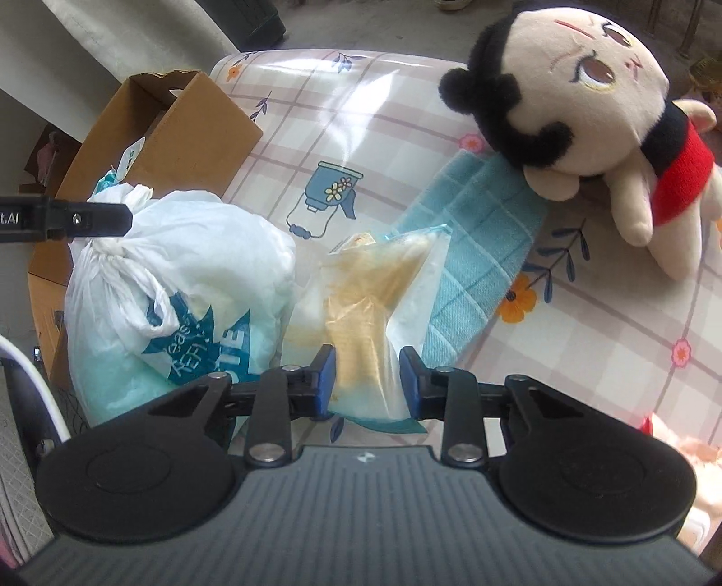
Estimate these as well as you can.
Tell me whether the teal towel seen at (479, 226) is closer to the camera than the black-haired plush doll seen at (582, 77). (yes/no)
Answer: No
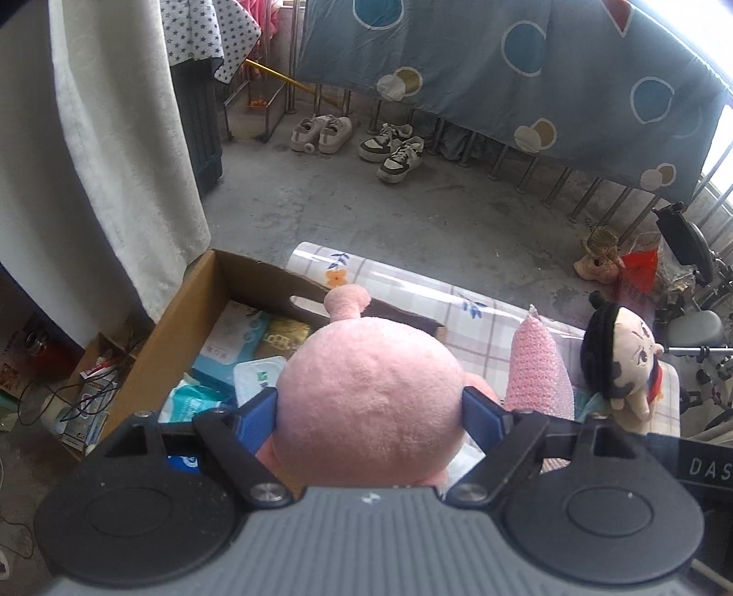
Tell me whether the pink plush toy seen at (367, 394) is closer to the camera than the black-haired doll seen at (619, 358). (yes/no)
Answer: Yes
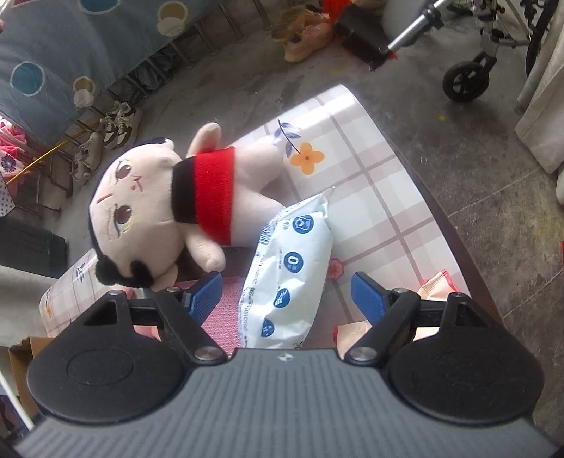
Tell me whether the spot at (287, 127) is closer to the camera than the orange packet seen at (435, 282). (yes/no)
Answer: No
